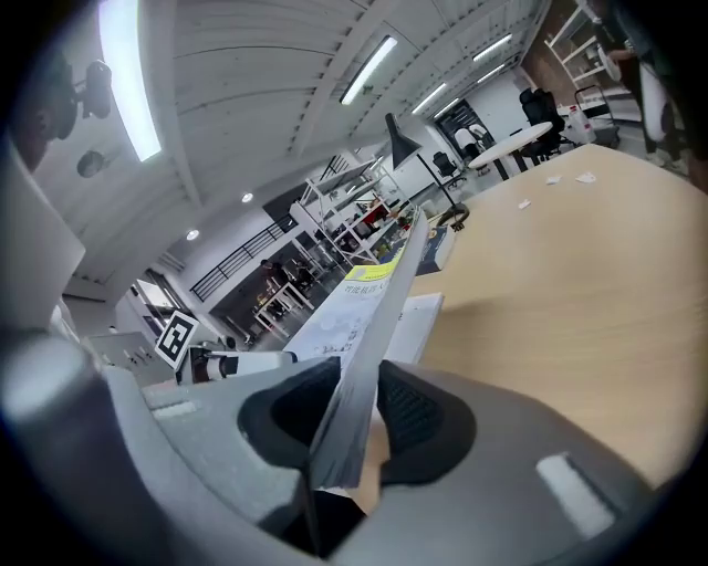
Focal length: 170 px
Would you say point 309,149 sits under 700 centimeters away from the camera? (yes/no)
Yes.
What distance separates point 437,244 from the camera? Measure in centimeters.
~44.1 centimeters.
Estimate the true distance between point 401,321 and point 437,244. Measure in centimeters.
~24.5 centimeters.
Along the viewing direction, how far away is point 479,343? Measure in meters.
~0.197 meters.
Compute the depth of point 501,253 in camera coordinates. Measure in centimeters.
~28.5 centimeters.
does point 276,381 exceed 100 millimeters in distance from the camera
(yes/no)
No.
